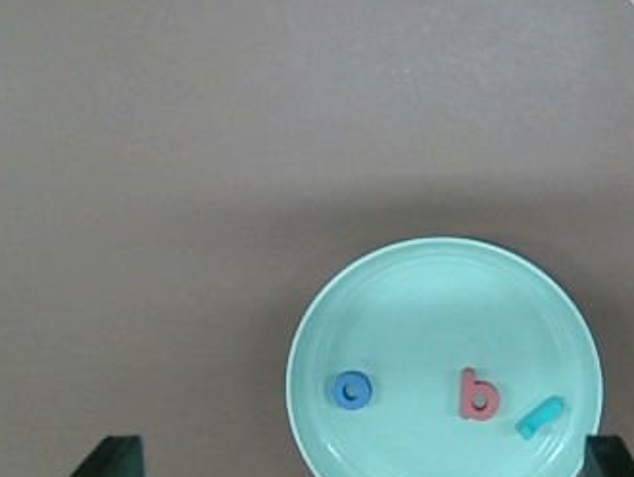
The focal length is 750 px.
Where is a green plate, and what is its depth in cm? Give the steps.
Location: (427, 310)
Edge pixels: (287, 390), (600, 390)
Apparent size = 600 - 287 = 313 px
Actual size ≈ 19.7 cm
Distance from the camera = focal length · actual size / apparent size = 750 · 19.7 / 313 = 47.2 cm
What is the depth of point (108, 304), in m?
0.501
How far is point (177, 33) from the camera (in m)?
0.484
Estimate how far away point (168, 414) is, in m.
0.505
